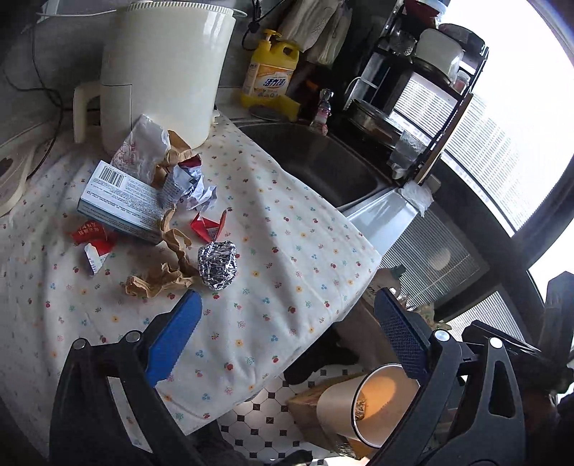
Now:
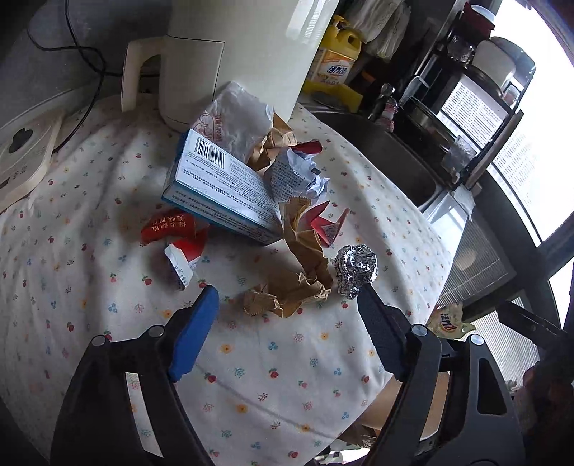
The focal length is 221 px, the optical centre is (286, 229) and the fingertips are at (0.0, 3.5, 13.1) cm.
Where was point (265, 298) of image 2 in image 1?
[136, 281]
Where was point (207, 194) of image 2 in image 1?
[101, 206]
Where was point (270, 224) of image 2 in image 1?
[151, 227]
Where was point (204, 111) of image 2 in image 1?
[124, 142]
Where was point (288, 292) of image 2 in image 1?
[159, 279]
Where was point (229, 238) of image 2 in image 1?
[131, 240]
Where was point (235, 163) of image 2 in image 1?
[132, 182]
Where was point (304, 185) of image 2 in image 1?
[180, 193]
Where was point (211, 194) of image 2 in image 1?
[103, 206]
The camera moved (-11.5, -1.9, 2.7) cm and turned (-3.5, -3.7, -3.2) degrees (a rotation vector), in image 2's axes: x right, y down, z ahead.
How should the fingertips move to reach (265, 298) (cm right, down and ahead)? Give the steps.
In image 1: (136, 281)
Lens distortion: too large to triangulate
Estimated depth ≈ 14.5 cm
Right of the camera ≈ -1.4 cm
Down from the camera ≈ 4.7 cm
Offset = (right, down, depth) - fingertips = (-1.4, 4.7, 14.5) - (0.0, 3.5, 13.1) = (-1.4, 1.2, 1.4) cm
Between the fingers? maybe
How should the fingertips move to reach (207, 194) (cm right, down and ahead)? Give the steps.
In image 1: (101, 206)
Lens distortion: too large to triangulate
Estimated depth ≈ 13.8 cm
Right of the camera ≈ -5.2 cm
Down from the camera ≈ -2.3 cm
Offset = (right, down, depth) - fingertips = (-5.2, -2.3, 13.8) - (0.0, 3.5, 13.1) = (-5.2, -5.8, 0.7) cm
Between the fingers? no
